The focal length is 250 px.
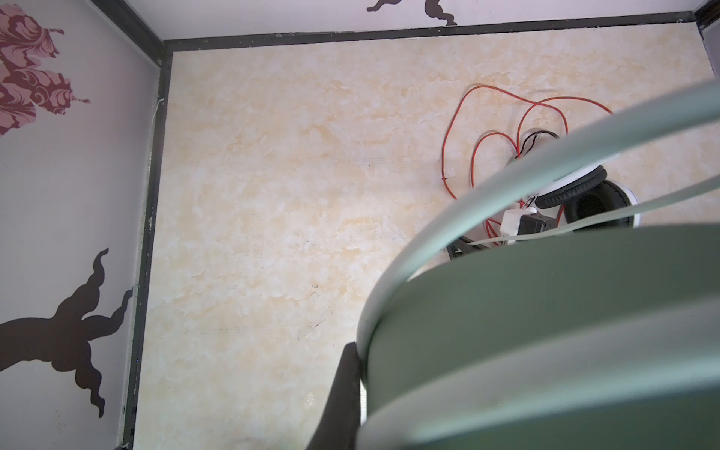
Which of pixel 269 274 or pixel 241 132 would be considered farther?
pixel 241 132

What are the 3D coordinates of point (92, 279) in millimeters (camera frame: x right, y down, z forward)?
(-448, 102, 414)

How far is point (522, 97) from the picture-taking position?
50.0 centimetres

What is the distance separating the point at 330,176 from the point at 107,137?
1.313 ft

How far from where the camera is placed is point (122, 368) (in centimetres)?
45.2

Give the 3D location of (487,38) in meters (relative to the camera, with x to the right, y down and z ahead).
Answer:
(0.258, -0.342, 0.526)

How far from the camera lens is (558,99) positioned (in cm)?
49.8

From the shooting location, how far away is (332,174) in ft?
1.550

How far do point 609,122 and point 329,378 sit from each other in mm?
459

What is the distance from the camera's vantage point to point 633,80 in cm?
50.5

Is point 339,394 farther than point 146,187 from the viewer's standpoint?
No

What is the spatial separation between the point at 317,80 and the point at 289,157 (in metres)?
0.161

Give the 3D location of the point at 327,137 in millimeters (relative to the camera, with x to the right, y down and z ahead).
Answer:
(-70, -138, 486)

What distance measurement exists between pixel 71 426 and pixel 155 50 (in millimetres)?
637

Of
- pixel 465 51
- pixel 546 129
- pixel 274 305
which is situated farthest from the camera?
pixel 465 51

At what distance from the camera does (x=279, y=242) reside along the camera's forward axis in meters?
0.449

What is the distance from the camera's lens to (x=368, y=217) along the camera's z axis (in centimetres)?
45.7

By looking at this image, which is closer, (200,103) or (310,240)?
(310,240)

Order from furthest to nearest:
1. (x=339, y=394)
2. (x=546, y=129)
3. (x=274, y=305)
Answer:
(x=546, y=129) > (x=274, y=305) > (x=339, y=394)

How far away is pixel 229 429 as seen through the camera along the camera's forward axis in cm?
39.6

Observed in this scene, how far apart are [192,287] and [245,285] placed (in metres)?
0.090

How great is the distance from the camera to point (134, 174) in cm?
49.4

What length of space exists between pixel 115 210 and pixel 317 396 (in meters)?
0.471
